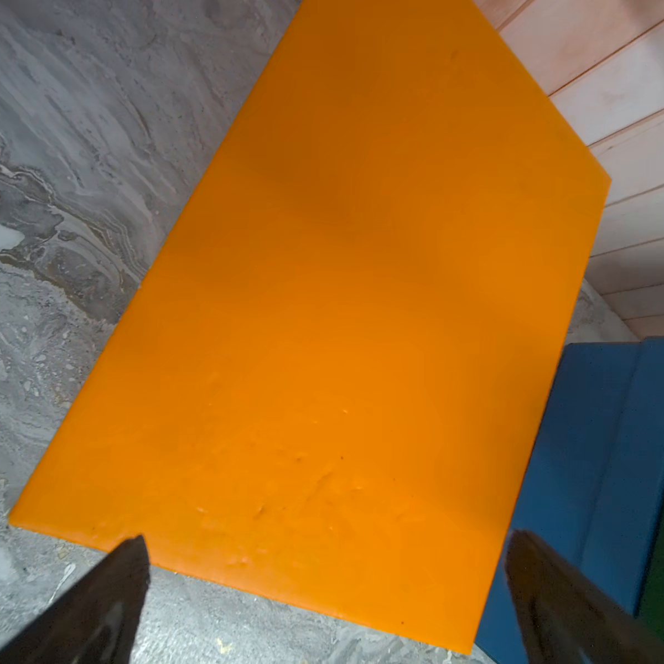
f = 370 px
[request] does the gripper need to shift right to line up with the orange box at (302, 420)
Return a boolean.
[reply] false
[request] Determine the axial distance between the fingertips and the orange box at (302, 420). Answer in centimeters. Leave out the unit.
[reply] 7.8
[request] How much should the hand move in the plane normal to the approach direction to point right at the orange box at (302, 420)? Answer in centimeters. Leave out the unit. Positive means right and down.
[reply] (-1.2, 2.3)
